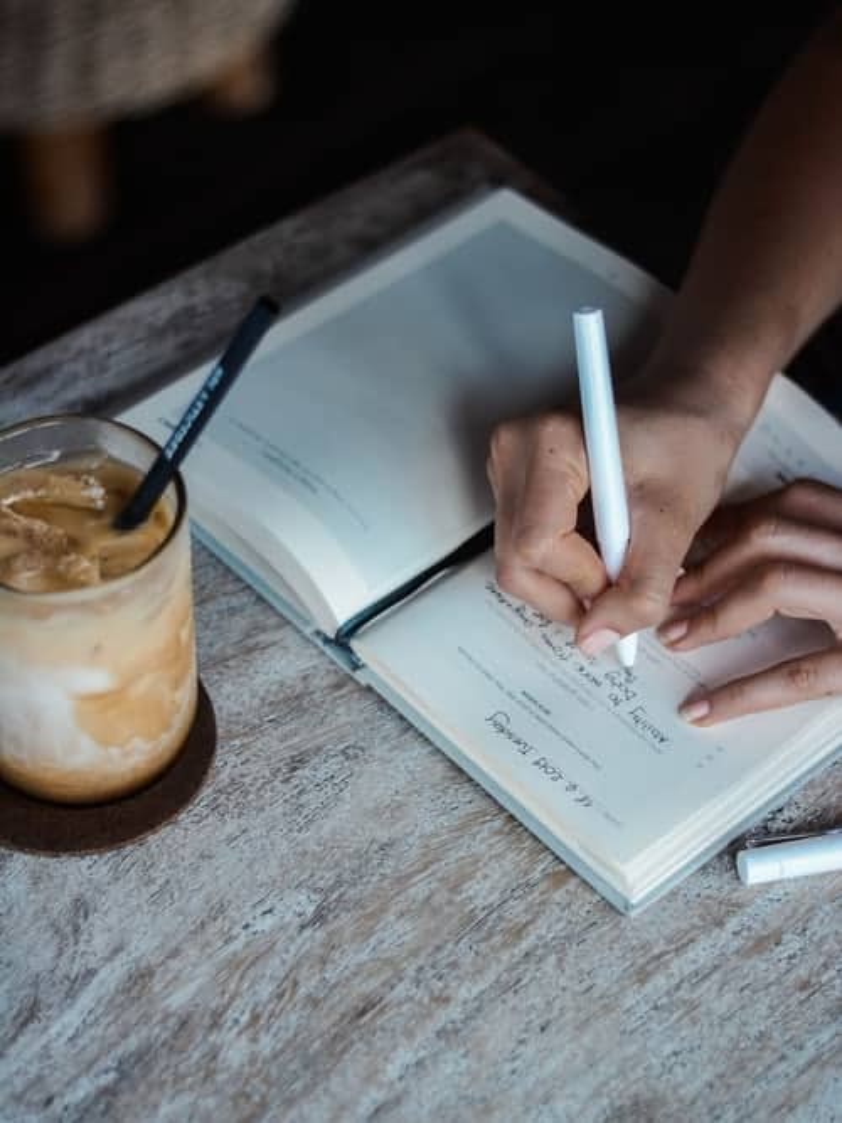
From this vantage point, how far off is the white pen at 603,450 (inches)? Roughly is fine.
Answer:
Roughly 33 in.
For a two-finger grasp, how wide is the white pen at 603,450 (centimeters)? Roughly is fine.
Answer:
Roughly 1 cm.
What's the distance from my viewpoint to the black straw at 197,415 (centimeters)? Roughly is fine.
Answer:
Roughly 76 cm.
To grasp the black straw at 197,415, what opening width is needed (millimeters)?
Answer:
Roughly 8 mm.
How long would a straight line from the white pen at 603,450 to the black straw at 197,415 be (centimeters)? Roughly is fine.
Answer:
Roughly 16 cm.
